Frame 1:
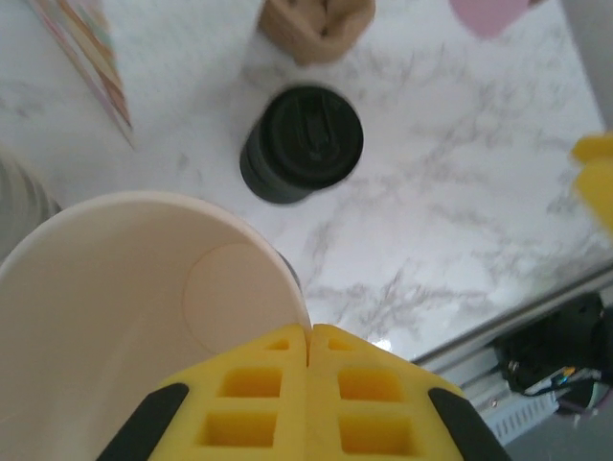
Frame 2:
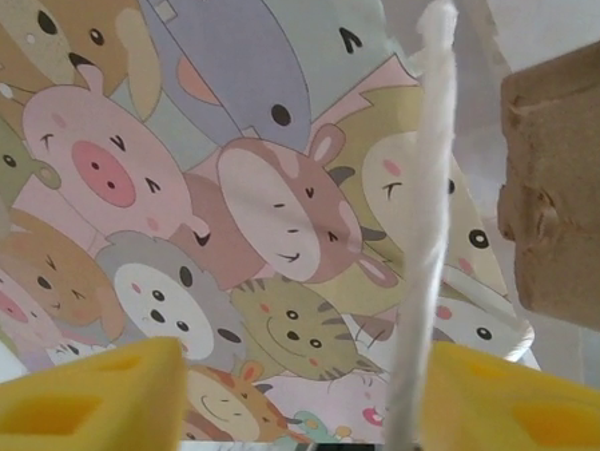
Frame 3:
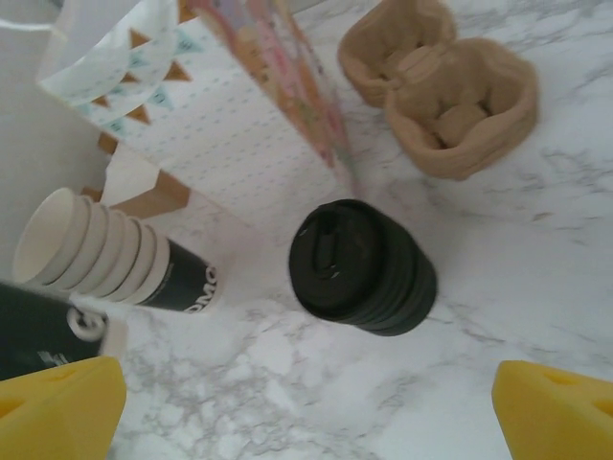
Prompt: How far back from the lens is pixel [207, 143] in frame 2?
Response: Around 15.0 centimeters.

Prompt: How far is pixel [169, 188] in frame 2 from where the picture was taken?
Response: Estimated at 16.6 centimeters.

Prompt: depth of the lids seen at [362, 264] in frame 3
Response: The lids seen at [362, 264] in frame 3 sits about 24.1 centimeters away.

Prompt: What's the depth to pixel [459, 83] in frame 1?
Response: 50.4 centimeters.

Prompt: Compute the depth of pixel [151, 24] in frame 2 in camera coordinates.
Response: 13.3 centimeters from the camera.

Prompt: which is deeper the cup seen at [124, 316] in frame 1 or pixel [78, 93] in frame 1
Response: It's pixel [78, 93] in frame 1.

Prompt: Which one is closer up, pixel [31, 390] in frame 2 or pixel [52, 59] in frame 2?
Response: Going with pixel [31, 390] in frame 2.

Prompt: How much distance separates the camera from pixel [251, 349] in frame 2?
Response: Maybe 20.4 centimeters.

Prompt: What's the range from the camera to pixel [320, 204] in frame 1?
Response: It's 41.1 centimeters away.

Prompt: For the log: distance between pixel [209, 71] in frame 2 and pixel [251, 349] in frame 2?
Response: They're about 11.2 centimeters apart.

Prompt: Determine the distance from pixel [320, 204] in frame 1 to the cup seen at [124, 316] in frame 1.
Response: That's roughly 28.8 centimeters.

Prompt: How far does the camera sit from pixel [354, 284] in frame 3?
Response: About 24.1 centimeters.

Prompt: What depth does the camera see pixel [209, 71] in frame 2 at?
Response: The camera is 13.5 centimeters from pixel [209, 71] in frame 2.

